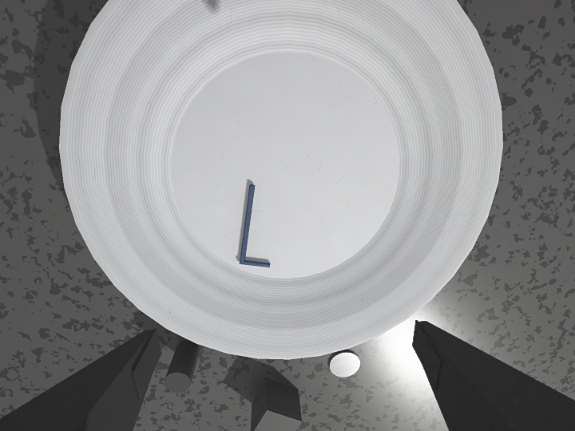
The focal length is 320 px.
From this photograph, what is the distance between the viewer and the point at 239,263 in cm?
21.4

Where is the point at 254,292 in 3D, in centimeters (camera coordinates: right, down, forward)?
(-2.3, 5.3, 22.1)

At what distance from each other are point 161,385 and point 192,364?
52mm

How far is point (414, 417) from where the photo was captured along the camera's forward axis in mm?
280

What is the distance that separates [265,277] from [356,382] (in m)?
0.124

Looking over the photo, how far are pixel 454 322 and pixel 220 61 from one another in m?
0.246

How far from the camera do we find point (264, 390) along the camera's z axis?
0.249 metres

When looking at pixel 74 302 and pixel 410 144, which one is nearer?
pixel 410 144

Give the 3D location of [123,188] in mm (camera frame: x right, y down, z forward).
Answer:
(-95, -15, 187)

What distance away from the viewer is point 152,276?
7.98 inches

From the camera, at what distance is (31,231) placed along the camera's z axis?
205 millimetres

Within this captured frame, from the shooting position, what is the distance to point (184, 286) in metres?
0.210

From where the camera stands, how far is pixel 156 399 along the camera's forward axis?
0.255m

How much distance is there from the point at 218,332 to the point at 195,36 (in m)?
0.177

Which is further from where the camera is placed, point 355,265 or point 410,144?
point 355,265

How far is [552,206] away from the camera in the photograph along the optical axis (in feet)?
0.730

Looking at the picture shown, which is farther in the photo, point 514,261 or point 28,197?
point 514,261
